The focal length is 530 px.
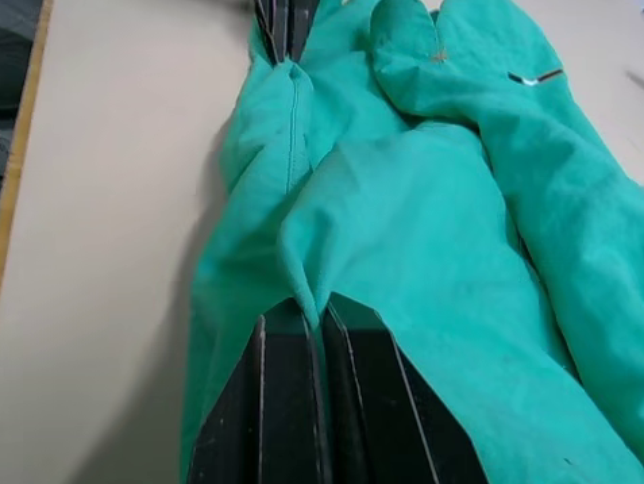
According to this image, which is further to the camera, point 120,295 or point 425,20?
point 425,20

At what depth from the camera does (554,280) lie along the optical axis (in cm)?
19.5

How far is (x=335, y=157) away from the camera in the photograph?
153mm

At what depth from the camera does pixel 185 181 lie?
0.655 ft

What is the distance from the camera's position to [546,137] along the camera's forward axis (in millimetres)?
226

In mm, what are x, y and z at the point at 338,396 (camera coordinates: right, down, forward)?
(2, 20, 69)

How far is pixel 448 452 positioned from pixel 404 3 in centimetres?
27.1

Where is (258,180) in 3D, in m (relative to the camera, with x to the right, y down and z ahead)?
(-0.018, -0.018, 0.154)

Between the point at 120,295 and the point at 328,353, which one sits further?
the point at 120,295

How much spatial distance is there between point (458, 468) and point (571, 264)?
151mm

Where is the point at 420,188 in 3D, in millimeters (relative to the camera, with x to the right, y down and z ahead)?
(32, -17, 176)

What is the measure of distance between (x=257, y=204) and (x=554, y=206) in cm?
12.7

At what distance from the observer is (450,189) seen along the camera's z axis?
0.19 metres

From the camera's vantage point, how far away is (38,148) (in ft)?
0.61

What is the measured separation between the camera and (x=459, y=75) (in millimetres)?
259

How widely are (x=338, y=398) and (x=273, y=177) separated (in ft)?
0.33

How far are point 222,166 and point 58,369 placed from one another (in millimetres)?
99

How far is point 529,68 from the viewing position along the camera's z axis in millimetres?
321

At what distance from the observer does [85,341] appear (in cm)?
14.0

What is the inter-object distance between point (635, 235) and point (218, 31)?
0.22m

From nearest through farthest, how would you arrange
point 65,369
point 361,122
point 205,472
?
point 205,472, point 65,369, point 361,122

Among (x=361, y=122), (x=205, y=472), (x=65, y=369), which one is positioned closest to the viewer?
(x=205, y=472)
